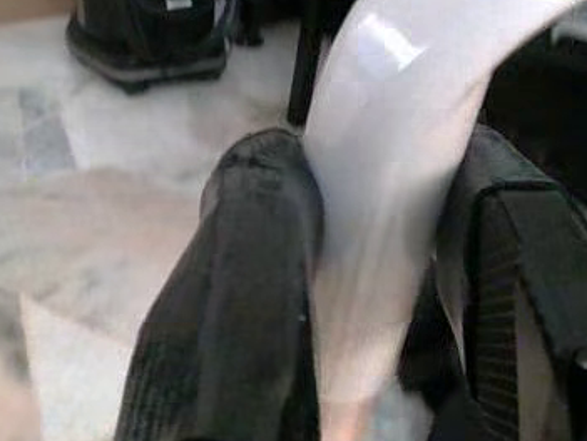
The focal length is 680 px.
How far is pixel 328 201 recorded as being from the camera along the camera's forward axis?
0.276ft

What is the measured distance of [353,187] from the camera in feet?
0.266

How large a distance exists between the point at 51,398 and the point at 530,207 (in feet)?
2.884

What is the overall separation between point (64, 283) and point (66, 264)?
0.113ft

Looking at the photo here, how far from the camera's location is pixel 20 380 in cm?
87.0

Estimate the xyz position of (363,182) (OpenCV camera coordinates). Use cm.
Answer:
(0.9, -0.5, 8.0)

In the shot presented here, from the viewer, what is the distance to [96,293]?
979mm

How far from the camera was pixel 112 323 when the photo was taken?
94.6 cm

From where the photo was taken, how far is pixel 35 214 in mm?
1075

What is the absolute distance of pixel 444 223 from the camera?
8.8 centimetres

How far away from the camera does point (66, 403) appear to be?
85.5cm

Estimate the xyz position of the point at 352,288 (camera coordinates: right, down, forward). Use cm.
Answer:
(0.8, 0.9, 9.2)

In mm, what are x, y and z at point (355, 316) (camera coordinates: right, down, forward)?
(9, 13, 96)

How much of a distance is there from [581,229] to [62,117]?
51.02 inches

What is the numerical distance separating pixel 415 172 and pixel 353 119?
0.40 inches

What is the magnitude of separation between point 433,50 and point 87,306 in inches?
37.53

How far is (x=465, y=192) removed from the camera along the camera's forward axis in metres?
0.081
